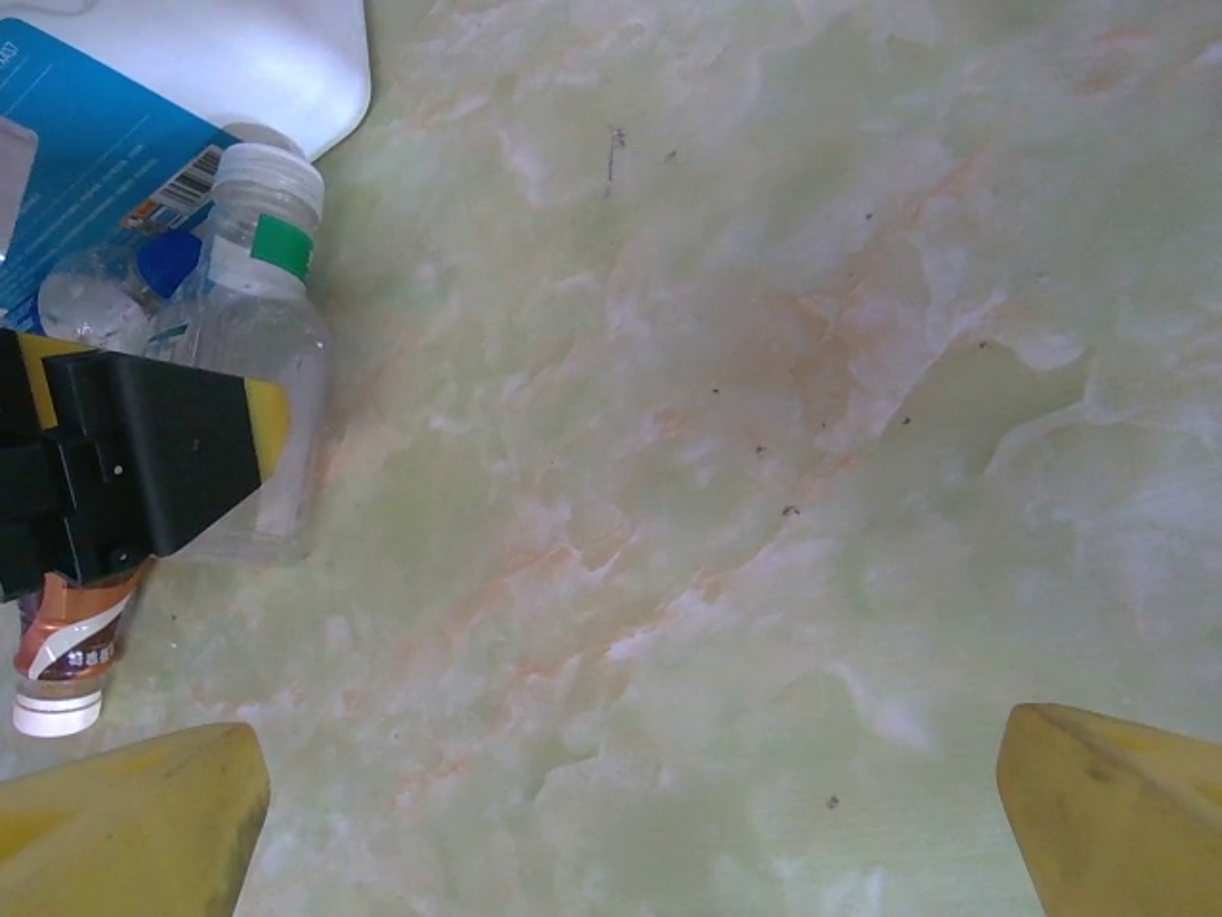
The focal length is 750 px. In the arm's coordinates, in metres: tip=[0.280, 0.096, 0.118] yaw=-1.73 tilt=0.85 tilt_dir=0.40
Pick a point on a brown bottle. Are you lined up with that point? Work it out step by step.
Brown bottle: pixel (73, 640)
Spot straight below the gripper: (858, 700)
Gap right in the picture ≈ -0.326 m
Gap up in the picture ≈ 0.024 m
Picture right, in the arm's axes = (cos(yaw), sin(yaw)) = (cos(-1.73), sin(-1.73)) = (-0.159, -0.987)
Picture up, in the arm's axes = (-sin(yaw), cos(yaw)) = (0.987, -0.159)
Move = gap right × picture right + gap up × picture up = -0.326 × (-0.159, -0.987) + 0.024 × (0.987, -0.159) = (0.076, 0.318) m
New position = tip + move = (0.280, 0.096) + (0.076, 0.318) = (0.356, 0.414) m
Length of the move = √(0.076² + 0.318²) = 0.327 m
Lined up (within 0.02 m)? 0.327 ≥ 0.02, so no
